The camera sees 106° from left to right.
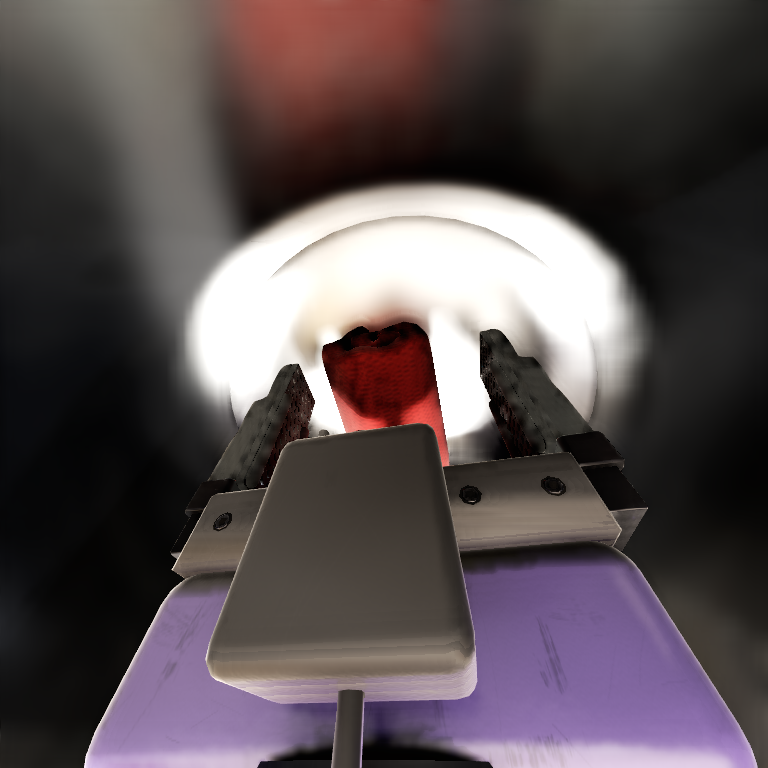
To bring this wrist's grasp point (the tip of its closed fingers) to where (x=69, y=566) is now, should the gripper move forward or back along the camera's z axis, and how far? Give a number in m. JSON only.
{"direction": "back", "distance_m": 0.054}

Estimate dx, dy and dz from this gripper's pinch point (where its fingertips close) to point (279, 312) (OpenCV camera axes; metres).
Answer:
(-0.065, -0.034, 0.012)

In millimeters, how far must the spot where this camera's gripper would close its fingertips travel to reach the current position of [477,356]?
57

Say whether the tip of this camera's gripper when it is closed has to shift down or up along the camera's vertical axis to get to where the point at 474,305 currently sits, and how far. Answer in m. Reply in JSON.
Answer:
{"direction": "up", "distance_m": 0.036}

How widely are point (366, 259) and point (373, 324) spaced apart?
0.116ft

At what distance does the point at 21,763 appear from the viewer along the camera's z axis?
0.290 ft

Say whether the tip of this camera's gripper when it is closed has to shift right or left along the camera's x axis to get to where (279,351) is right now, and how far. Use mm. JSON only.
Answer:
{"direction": "left", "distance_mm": 69}

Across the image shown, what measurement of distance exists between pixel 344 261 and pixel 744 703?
0.783 feet

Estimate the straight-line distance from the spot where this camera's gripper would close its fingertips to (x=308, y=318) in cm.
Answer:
5.9

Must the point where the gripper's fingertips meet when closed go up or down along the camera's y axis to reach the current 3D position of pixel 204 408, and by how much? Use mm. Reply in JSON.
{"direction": "down", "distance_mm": 22}

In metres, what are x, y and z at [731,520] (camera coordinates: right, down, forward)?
(0.133, 0.052, 0.111)

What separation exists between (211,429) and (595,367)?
0.783ft

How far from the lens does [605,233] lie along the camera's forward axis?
0.085m

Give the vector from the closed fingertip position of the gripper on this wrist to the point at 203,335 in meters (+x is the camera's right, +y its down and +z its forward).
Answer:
(-0.091, -0.015, -0.018)

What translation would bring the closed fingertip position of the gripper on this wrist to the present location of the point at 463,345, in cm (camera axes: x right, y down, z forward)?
(4.4, -1.5, 1.5)

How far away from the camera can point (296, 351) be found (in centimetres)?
18.0

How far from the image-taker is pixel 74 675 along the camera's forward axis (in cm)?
10.3

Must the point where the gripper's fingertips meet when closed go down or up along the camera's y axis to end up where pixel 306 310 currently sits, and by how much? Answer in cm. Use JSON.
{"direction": "up", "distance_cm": 3.5}

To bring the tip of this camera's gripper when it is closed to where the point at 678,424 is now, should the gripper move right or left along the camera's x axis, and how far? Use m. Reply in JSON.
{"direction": "right", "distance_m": 0.125}

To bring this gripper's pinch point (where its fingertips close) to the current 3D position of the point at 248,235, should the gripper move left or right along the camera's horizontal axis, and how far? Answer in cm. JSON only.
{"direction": "left", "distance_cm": 4.5}
